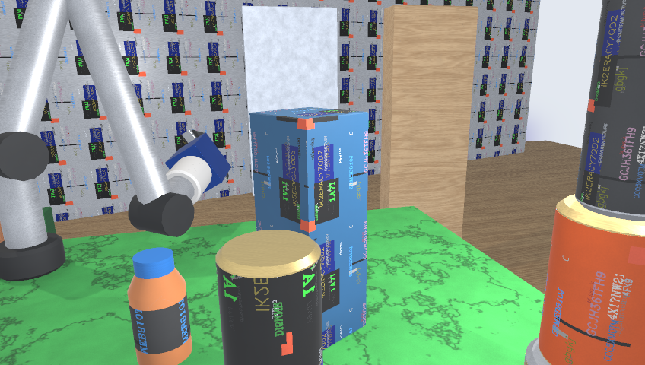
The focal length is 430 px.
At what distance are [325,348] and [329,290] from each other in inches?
2.12

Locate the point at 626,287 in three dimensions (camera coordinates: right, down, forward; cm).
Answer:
(16.9, 5.8, 23.9)

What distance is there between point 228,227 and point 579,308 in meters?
0.490

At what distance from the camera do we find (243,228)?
2.116ft

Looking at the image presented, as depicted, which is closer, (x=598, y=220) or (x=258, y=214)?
(x=598, y=220)

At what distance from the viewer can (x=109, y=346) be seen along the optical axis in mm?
373

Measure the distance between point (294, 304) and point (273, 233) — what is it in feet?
0.193

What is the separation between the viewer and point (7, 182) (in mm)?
475

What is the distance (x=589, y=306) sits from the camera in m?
0.253

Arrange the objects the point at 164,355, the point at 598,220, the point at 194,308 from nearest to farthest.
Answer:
the point at 598,220 < the point at 164,355 < the point at 194,308

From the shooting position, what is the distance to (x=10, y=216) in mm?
484

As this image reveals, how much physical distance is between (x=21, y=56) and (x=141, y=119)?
0.451 ft

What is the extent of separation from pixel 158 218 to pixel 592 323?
443mm

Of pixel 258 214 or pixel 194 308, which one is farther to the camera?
pixel 194 308

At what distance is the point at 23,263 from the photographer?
48.6 centimetres

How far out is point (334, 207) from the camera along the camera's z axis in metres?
0.340

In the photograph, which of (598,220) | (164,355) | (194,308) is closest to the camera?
(598,220)

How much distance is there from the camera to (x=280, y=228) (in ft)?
1.162

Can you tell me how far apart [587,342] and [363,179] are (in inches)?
7.38

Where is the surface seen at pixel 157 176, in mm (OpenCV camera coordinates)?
(-204, -7, 533)

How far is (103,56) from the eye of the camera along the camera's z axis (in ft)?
1.676

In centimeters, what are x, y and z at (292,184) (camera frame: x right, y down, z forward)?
(-2.3, 0.1, 33.1)

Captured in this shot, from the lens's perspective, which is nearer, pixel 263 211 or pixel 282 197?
pixel 282 197
